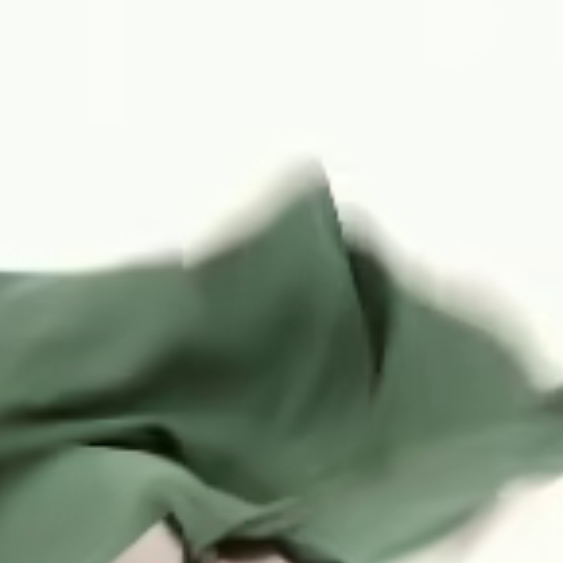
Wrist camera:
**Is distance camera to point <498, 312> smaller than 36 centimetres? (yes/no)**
no

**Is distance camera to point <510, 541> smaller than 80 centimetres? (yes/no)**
yes

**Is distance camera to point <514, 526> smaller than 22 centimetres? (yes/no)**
no

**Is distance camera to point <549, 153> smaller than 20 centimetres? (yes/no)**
no

